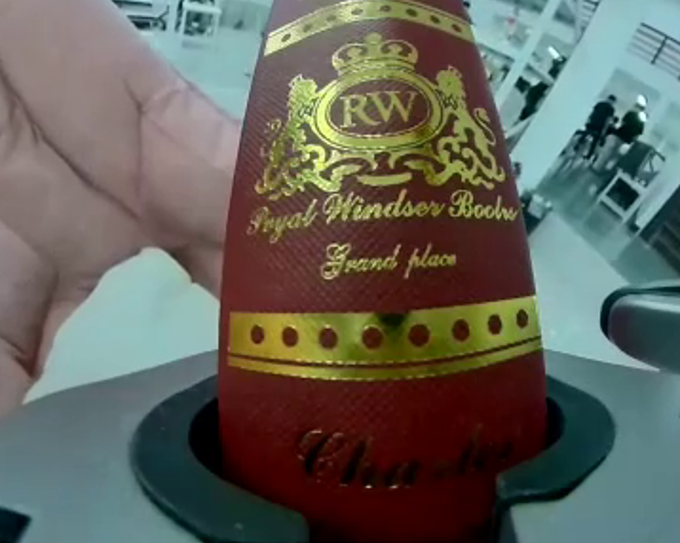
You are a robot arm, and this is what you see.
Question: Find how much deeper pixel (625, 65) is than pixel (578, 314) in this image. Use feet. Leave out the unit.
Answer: 4.8

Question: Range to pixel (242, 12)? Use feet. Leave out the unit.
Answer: 8.9

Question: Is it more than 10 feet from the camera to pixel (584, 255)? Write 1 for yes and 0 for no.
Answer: 0

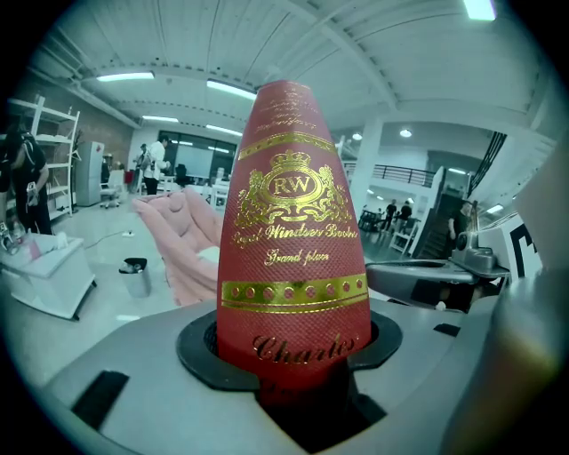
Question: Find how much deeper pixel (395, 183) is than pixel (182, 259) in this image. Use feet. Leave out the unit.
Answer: 14.9

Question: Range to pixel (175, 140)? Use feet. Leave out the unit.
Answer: 11.0

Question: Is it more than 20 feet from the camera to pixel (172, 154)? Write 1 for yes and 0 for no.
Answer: 0

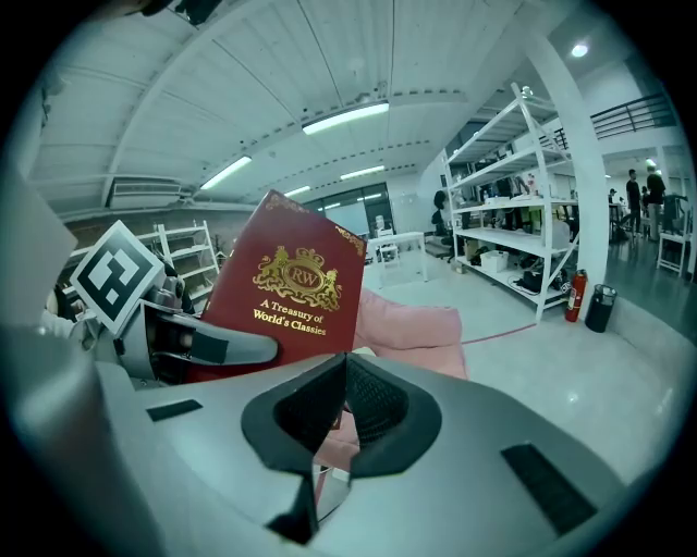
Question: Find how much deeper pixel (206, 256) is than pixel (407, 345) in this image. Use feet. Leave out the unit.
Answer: 6.8

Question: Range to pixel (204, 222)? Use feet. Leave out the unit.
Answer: 7.8

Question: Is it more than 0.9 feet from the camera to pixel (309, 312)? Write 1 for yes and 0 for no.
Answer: 0

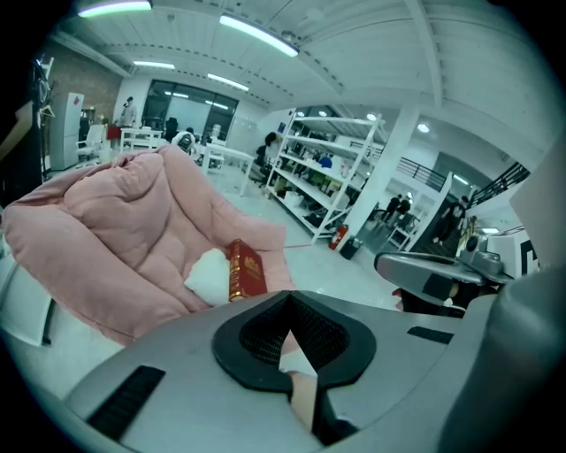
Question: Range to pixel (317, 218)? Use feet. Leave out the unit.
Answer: 6.1

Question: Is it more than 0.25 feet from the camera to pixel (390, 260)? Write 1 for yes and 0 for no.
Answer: 1

